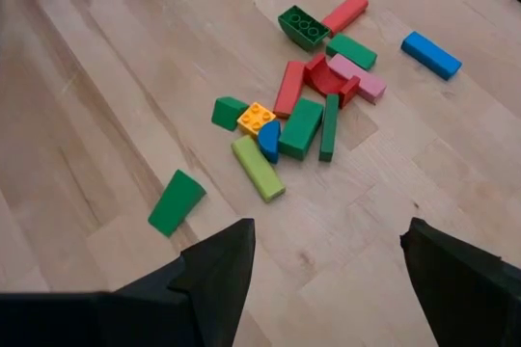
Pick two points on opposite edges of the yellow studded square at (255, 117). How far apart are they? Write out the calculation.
Actual span ~ 3.6 cm
Edges: (243, 131), (265, 108)
Span in the image = sqrt((265 - 243)**2 + (131 - 108)**2) = 32 px
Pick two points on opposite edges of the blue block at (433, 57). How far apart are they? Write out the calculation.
Actual span ~ 7.5 cm
Edges: (406, 38), (455, 72)
Span in the image = sqrt((455 - 406)**2 + (72 - 38)**2) = 60 px
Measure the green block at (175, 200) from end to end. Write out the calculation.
Actual span ~ 6.3 cm
Edges: (154, 226), (193, 179)
Span in the image = sqrt((193 - 154)**2 + (226 - 179)**2) = 61 px
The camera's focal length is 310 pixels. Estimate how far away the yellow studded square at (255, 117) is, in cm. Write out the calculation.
Depth = focal length * actual span / span in the image = 310 * 3.6 / 32 = 34.9 cm
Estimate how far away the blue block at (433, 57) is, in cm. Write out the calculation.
Depth = focal length * actual span / span in the image = 310 * 7.5 / 60 = 38.8 cm
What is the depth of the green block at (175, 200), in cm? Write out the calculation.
Depth = focal length * actual span / span in the image = 310 * 6.3 / 61 = 32.0 cm
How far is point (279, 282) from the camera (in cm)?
30.6
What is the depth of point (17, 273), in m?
0.308
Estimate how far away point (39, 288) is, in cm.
30.3
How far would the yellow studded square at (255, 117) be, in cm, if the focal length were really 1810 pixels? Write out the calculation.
Depth = focal length * actual span / span in the image = 1810 * 3.6 / 32 = 203.6 cm
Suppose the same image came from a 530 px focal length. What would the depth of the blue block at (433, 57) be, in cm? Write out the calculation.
Depth = focal length * actual span / span in the image = 530 * 7.5 / 60 = 66.2 cm
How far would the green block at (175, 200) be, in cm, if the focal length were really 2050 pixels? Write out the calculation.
Depth = focal length * actual span / span in the image = 2050 * 6.3 / 61 = 211.7 cm
